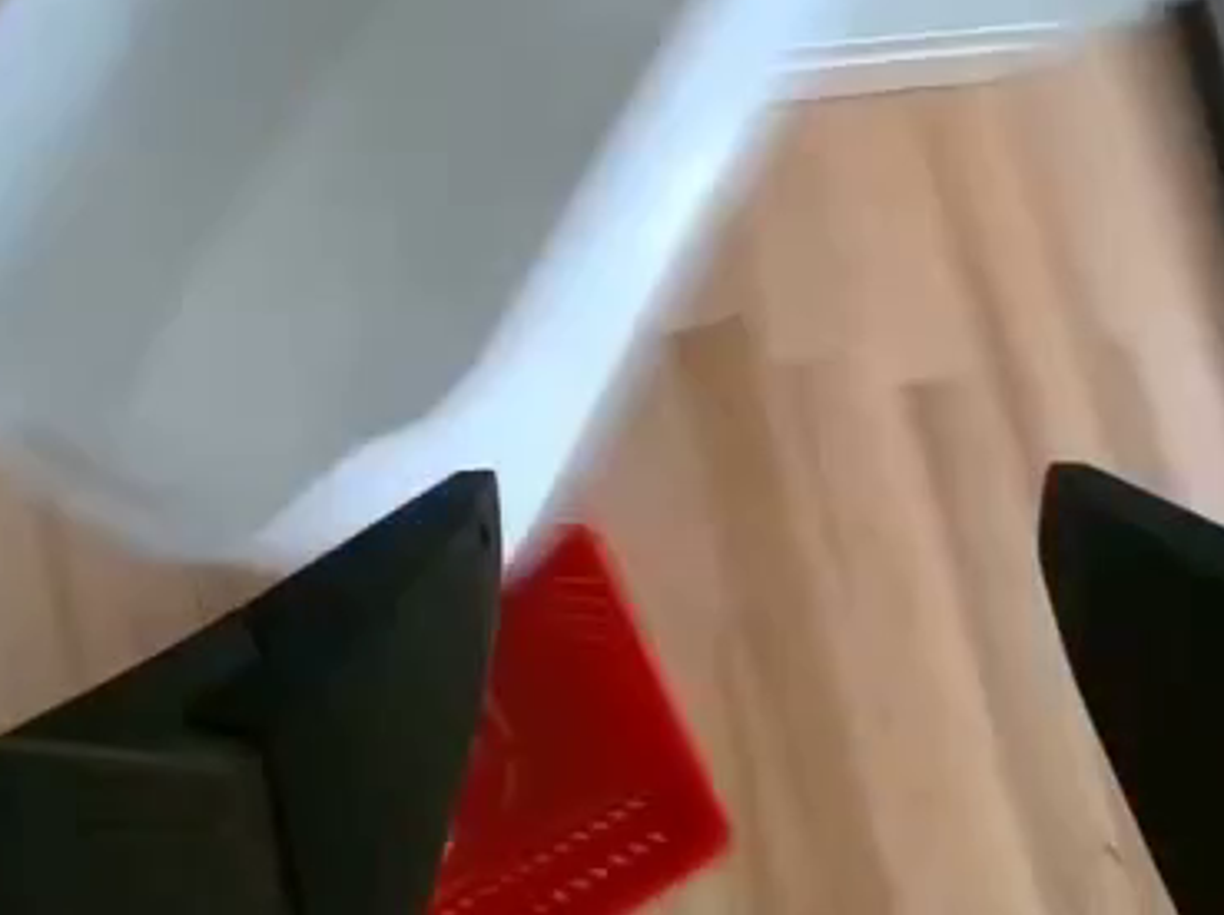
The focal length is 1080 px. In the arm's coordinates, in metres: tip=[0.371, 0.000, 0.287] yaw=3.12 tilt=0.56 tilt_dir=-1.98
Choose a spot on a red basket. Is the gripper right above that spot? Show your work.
Red basket: pixel (588, 820)
Where the gripper would land: (522, 501)
Error right in the image ≈ 0.019 m
Error up in the image ≈ -0.100 m
Image right, in the arm's axes = (cos(yaw), sin(yaw)) = (cos(3.12), sin(3.12)) = (-1.000, 0.022)
Image up, in the arm's axes = (-sin(yaw), cos(yaw)) = (-0.022, -1.000)
Move = error right × image right + error up × image up = 0.019 × (-1.000, 0.022) + (-0.100) × (-0.022, -1.000) = (-0.017, 0.100) m
Goal = tip + move = (0.371, 0.000) + (-0.017, 0.100) = (0.354, 0.100) m
Length of the move = √((-0.017)² + 0.100²) = 0.101 m
Lined up (within 0.02 m)? 0.101 ≥ 0.02, so no
